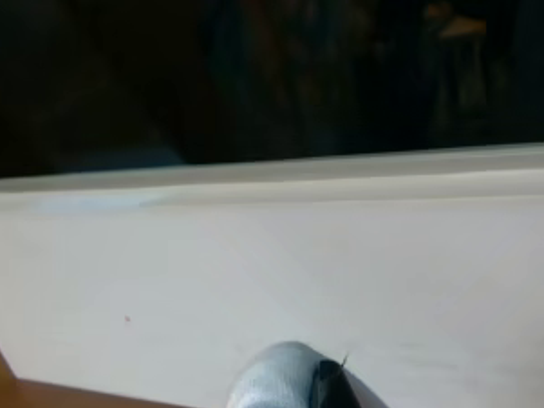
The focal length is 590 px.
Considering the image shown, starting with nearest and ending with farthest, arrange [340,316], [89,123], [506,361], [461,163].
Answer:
[461,163] → [506,361] → [340,316] → [89,123]

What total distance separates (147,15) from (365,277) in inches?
14.34

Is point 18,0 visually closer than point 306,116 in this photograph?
No

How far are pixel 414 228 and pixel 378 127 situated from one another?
0.107m

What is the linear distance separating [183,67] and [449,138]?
29.3 cm

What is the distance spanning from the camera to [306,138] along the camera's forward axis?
0.624 metres

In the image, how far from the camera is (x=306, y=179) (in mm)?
612

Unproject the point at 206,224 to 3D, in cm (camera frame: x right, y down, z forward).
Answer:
(-7.4, 2.4, 68.8)

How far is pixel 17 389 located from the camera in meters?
1.073

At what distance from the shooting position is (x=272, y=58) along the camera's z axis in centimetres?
59.3

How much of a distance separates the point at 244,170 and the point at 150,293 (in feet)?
0.803

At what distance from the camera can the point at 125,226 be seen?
0.753 m

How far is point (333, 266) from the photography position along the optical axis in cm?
63.6

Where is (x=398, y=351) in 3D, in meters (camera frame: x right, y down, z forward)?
(0.145, 0.167, 0.660)

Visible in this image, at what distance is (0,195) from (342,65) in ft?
1.844

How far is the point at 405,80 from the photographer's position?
54.5 centimetres

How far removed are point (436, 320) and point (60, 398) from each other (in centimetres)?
69.3

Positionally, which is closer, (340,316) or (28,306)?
(340,316)

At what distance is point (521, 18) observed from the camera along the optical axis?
18.76 inches

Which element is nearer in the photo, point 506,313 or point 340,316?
point 506,313

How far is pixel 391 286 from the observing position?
2.021 ft

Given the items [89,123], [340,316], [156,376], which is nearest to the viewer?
[340,316]

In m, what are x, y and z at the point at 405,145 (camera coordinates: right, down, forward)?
(0.135, -0.059, 0.580)
